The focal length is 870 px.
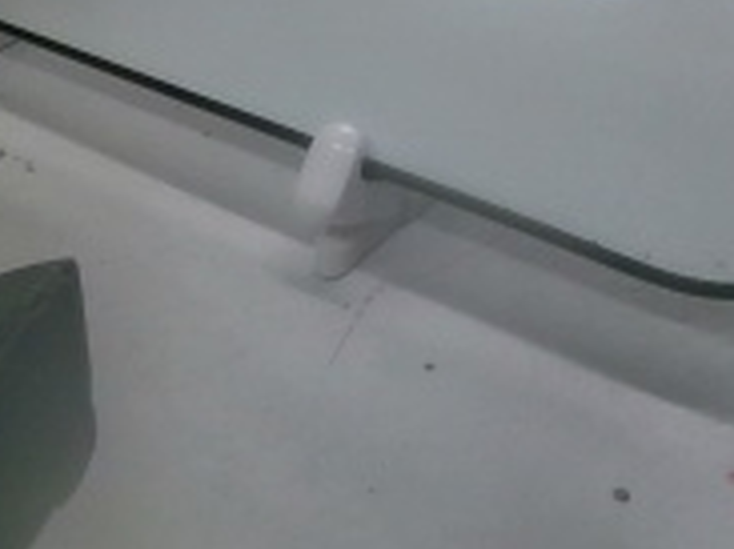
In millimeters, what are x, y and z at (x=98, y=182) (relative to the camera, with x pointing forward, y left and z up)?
(237, 72, 25)

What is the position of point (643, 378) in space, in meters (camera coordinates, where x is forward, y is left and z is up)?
(0.178, -0.057, -0.021)

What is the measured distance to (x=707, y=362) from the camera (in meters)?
0.179

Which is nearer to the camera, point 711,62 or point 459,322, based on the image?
point 711,62

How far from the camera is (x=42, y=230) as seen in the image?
22.3 centimetres

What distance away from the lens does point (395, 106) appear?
7.37 inches

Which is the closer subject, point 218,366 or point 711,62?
point 711,62

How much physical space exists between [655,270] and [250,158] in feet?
0.399

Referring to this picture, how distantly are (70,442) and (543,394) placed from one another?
4.33 inches

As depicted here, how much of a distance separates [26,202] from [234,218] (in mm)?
57

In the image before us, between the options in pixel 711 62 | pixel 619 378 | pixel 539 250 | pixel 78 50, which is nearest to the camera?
pixel 711 62

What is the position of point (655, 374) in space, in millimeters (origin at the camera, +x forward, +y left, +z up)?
(178, -60, -21)

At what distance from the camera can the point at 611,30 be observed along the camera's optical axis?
0.543 feet

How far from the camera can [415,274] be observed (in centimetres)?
20.4

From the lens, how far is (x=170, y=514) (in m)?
0.162

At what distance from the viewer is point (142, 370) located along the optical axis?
0.187 meters

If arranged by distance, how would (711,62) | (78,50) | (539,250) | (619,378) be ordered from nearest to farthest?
(711,62)
(619,378)
(539,250)
(78,50)

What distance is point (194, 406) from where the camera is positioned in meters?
0.180

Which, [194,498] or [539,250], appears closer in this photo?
[194,498]

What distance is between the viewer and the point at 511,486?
161mm

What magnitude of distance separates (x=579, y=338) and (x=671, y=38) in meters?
0.065

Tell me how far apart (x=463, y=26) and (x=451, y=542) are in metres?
0.103

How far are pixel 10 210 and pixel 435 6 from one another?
0.124 meters
